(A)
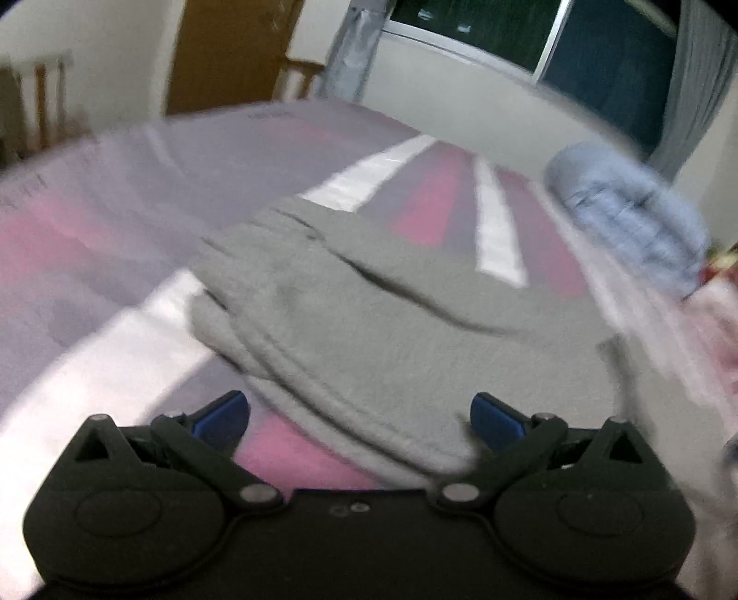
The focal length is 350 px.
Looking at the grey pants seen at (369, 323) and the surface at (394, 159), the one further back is the surface at (394, 159).
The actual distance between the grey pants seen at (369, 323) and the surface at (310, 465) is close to 9 cm.
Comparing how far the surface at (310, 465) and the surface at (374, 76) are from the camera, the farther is the surface at (374, 76).
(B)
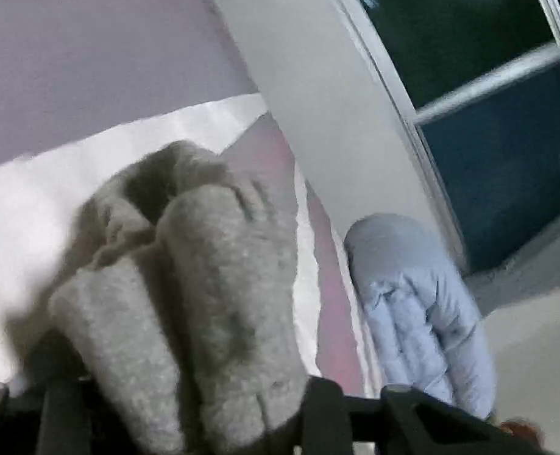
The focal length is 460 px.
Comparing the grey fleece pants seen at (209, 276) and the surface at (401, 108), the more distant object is the surface at (401, 108).
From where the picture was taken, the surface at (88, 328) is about 9 cm away.
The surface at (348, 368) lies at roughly 55 cm from the camera.
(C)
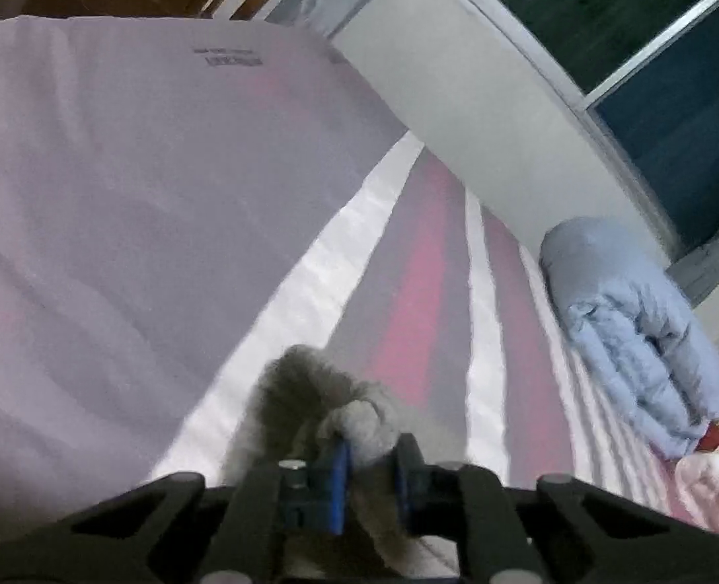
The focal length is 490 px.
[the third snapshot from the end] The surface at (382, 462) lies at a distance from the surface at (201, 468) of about 10 cm.
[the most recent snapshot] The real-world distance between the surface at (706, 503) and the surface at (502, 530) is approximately 137 cm.
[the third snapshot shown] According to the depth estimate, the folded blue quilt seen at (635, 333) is 93 cm from the camera.
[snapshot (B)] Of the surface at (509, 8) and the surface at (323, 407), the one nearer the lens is the surface at (323, 407).
